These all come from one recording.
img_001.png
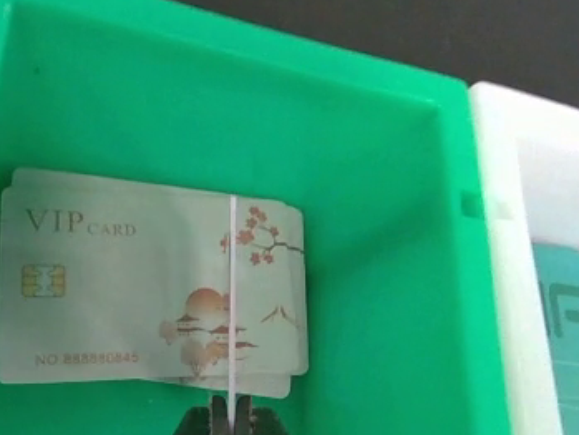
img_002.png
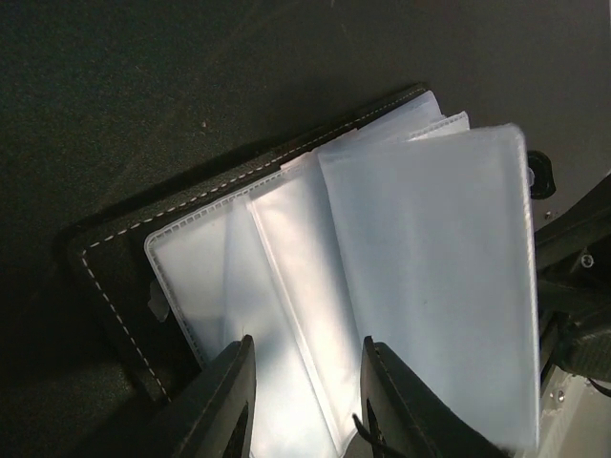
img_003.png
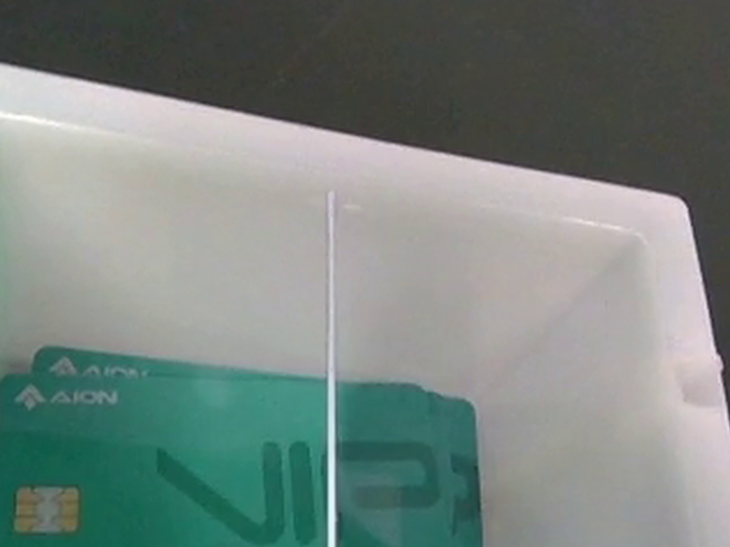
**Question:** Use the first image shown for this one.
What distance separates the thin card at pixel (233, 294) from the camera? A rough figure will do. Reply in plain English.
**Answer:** It's 7in away.

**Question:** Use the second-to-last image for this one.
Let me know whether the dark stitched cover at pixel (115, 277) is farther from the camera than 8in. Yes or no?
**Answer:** no

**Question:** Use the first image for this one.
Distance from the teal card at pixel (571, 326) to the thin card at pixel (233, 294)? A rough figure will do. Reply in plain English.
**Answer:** About 5in apart.

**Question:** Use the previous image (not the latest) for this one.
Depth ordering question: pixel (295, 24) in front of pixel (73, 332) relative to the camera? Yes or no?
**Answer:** no

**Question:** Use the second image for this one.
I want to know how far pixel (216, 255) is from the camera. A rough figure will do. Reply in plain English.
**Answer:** 4in or so.

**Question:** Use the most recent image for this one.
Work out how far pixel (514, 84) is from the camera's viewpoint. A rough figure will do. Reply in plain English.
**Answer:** It's roughly 11in from the lens.

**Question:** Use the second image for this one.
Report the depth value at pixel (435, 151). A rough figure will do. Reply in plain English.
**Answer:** Roughly 4in from the viewpoint.

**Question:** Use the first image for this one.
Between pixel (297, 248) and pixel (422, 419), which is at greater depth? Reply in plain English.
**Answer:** I'd go with pixel (297, 248).

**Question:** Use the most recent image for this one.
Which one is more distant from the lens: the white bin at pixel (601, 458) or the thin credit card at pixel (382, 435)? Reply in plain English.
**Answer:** Probably the thin credit card.

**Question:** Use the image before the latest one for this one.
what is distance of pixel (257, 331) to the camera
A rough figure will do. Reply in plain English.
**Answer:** It's about 4in away.

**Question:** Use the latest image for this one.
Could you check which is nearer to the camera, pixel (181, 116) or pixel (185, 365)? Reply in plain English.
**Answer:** That would be pixel (181, 116).

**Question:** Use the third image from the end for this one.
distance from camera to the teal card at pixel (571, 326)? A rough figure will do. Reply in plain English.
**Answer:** Somewhere near 9in.

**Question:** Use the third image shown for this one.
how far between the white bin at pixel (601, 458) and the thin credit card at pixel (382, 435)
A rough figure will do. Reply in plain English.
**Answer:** That's roughly 2in.

